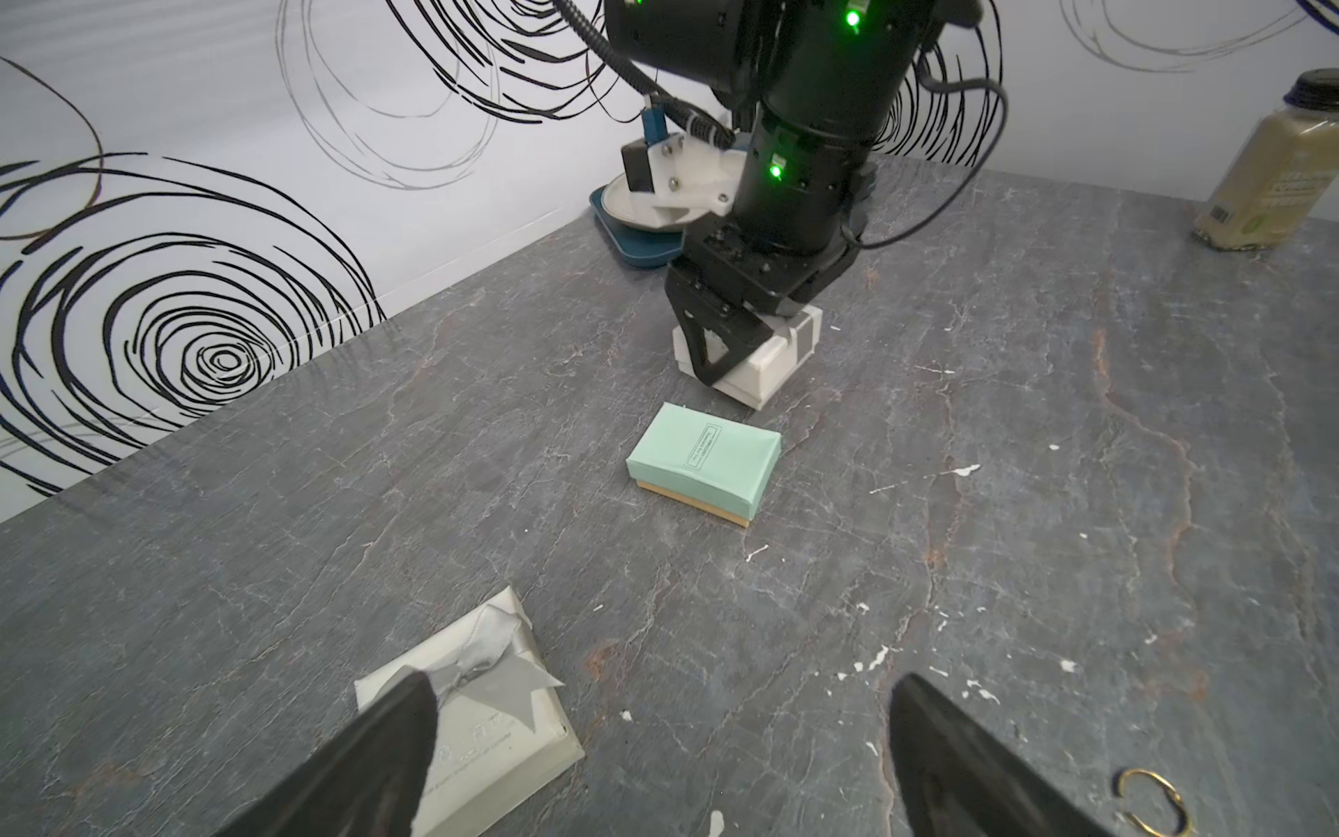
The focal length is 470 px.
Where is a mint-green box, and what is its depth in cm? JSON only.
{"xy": [706, 464], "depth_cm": 27.3}
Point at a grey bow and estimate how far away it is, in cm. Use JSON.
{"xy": [511, 687], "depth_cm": 19.4}
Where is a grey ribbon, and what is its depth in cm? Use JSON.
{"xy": [804, 337], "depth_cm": 32.1}
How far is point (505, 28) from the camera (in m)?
0.51
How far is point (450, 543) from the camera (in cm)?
29.7
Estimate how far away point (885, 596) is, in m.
0.24
